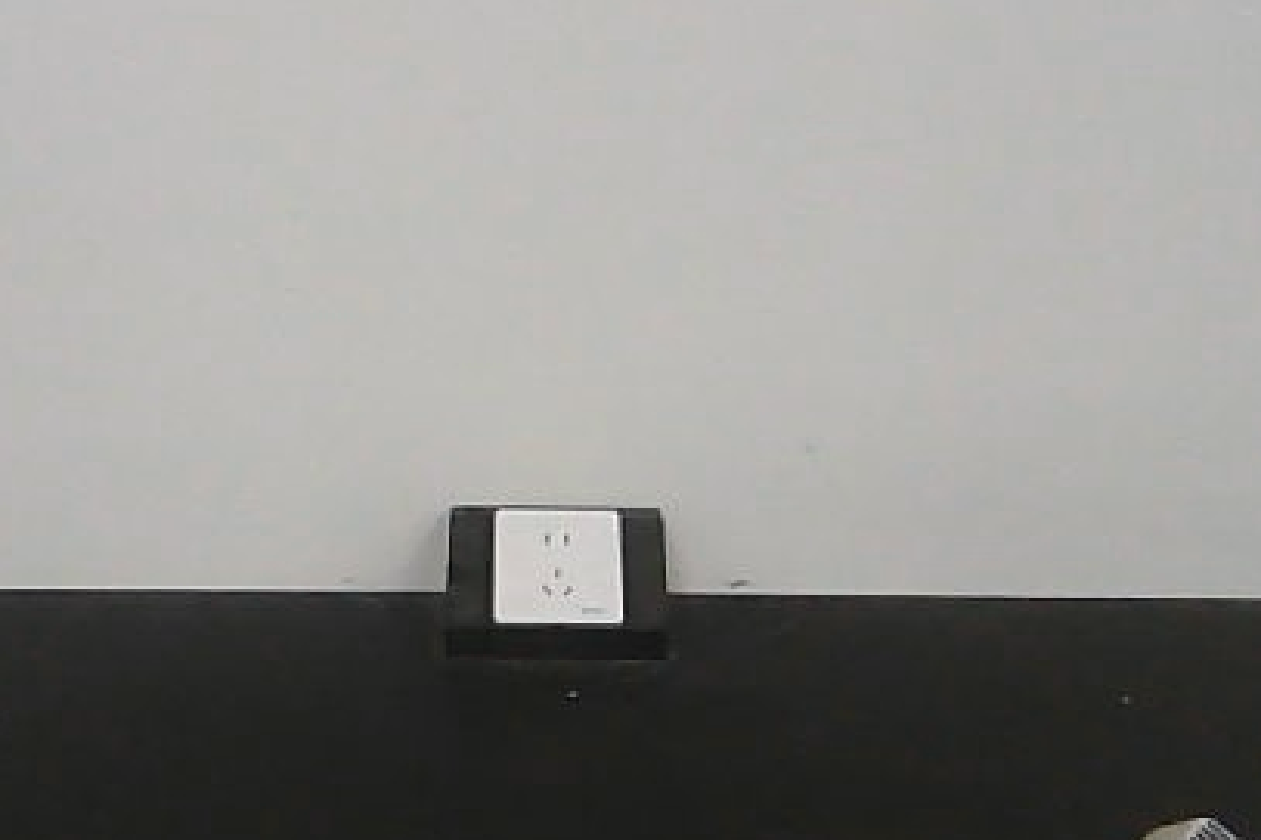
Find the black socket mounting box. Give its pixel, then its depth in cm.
(645, 633), 99.0 cm
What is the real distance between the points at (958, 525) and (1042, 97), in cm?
29.3
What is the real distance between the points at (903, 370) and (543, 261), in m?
0.251
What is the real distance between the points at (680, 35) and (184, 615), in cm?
50.5
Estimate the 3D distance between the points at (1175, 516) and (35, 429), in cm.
79.9
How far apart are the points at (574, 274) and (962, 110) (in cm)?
26.3
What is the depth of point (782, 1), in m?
0.915
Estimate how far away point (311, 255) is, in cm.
98.3
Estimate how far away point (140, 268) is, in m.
0.982
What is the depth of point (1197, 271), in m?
0.987
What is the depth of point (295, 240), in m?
0.976
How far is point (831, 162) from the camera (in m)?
0.950
